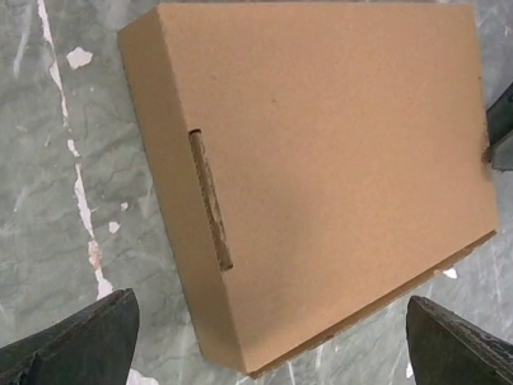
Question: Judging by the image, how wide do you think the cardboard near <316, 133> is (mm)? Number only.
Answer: 133

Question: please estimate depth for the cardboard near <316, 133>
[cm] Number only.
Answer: 20.1

